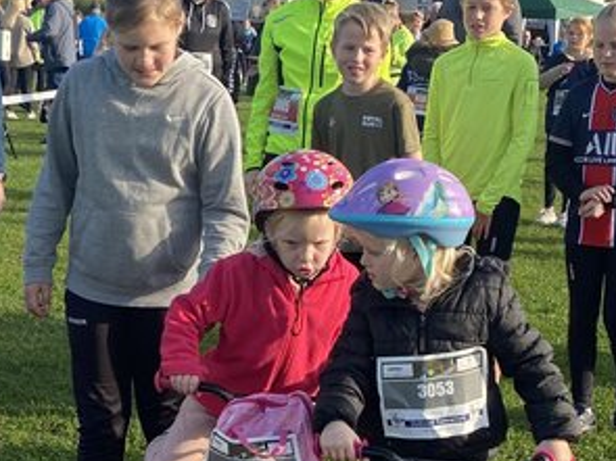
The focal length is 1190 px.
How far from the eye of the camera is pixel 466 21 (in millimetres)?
6148

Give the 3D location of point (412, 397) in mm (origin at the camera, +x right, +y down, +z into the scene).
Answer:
(258, 418, 2974)

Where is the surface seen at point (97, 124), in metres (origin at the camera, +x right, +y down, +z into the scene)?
(-0.68, -0.34, 3.83)

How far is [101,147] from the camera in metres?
3.83

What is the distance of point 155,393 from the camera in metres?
3.97

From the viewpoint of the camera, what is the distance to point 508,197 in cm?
606

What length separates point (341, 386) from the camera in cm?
297

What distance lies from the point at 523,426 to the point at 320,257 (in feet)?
9.53

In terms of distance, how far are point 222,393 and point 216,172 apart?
77 cm

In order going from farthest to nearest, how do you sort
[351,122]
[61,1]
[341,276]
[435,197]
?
[61,1] > [351,122] > [341,276] > [435,197]

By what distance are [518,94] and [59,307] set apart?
11.4ft

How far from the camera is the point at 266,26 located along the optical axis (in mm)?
6200

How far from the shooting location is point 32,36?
66.0 ft

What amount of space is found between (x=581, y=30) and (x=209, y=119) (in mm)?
8895

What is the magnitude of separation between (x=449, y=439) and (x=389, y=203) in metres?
0.64

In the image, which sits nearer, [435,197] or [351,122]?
[435,197]

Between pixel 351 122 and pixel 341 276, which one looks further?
pixel 351 122

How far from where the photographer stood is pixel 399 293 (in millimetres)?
2987

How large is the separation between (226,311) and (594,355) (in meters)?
2.89

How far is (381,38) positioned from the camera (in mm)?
5230

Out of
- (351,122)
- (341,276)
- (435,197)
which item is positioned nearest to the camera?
(435,197)

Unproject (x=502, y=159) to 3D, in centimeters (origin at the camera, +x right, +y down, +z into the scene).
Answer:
(95, -34, 600)
